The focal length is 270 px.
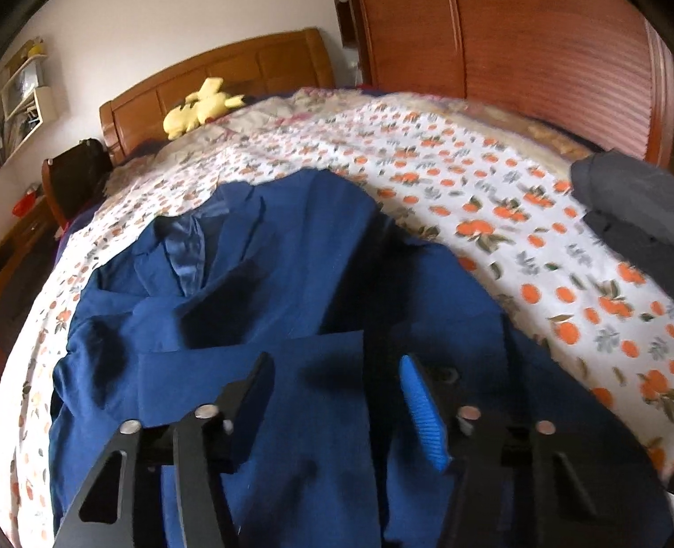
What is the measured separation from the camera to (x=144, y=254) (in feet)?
1.161

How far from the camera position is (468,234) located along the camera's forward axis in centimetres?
26.0

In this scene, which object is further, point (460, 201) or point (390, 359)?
point (460, 201)

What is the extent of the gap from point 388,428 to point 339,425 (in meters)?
0.027

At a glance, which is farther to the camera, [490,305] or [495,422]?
[490,305]

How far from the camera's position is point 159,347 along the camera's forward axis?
0.684 feet

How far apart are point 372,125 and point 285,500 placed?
0.742 m

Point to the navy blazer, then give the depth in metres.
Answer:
[269,302], 0.229 metres

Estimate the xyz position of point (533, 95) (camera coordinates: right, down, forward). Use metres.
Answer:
(0.547, -0.515, 0.495)

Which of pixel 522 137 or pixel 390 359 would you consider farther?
pixel 522 137

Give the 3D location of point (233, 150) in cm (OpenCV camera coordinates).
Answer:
(-30.5, -36.8, 71.0)

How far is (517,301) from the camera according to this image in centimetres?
19.0

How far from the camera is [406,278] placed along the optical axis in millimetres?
214

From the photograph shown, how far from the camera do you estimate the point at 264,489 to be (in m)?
0.093

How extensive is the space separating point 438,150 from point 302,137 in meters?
0.373

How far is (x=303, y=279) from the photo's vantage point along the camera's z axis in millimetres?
240

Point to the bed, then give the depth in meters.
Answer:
(496, 191), 0.316 meters

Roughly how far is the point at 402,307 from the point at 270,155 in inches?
21.74

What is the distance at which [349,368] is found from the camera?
0.130 m
